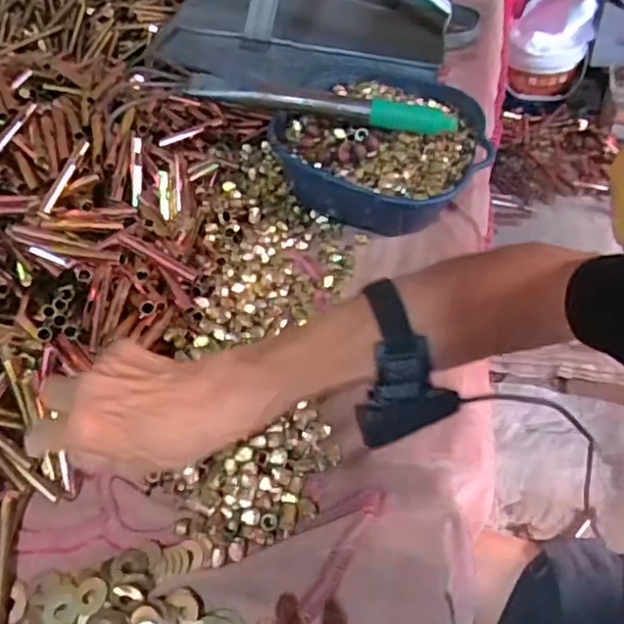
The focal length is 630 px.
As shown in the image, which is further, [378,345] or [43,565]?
[43,565]

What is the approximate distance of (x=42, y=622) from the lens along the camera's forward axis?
44.3 centimetres

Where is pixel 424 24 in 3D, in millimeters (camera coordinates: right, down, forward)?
(181, -464, 1004)

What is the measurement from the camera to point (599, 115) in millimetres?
1660

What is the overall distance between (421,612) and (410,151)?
1.367ft

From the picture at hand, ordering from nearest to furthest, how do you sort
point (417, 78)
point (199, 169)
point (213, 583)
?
point (213, 583) → point (199, 169) → point (417, 78)

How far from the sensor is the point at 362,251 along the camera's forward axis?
0.667m

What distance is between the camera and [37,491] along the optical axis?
502 millimetres

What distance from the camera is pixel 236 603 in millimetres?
447

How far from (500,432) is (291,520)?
651 millimetres

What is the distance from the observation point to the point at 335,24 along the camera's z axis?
3.288 feet

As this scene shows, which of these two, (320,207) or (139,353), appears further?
(320,207)

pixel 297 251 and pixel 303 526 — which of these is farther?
pixel 297 251

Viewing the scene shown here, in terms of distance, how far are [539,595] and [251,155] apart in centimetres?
53.3

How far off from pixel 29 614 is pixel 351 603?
22.5 centimetres

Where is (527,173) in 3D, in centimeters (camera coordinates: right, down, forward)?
(50.3, -32.5, 147.8)

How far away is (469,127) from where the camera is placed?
27.21 inches

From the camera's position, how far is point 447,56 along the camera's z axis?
89.9 cm

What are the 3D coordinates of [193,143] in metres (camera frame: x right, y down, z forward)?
(-0.132, -0.188, 0.695)

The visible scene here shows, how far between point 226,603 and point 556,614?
11.51 inches

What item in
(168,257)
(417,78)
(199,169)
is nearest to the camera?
(168,257)

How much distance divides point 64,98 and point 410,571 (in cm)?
58.4

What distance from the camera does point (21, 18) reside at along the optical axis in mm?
946
